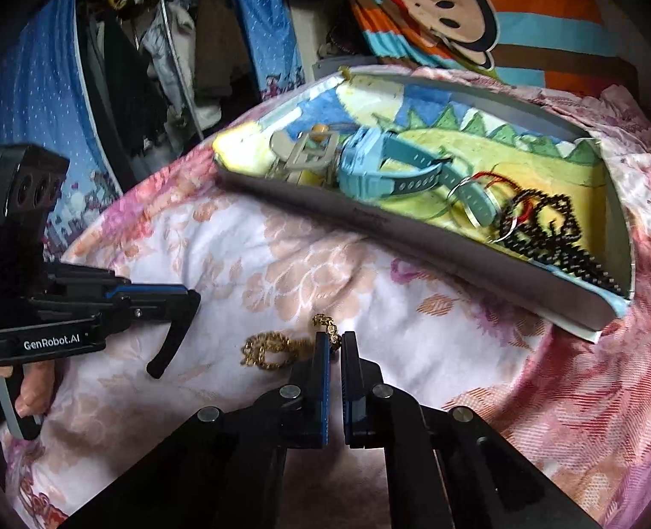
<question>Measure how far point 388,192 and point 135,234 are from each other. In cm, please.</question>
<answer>22.5 cm</answer>
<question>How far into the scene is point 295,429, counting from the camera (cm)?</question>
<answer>6.7 cm</answer>
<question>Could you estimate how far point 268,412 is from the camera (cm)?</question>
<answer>6.9 cm</answer>
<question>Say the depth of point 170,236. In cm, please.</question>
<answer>20.3 cm</answer>
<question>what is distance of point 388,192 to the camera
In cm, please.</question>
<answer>17.1 cm</answer>
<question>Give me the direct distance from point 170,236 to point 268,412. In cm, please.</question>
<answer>19.2 cm</answer>
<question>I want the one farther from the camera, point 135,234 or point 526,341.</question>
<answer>Point 135,234</answer>
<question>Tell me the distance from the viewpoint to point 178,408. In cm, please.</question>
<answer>10.2 cm</answer>
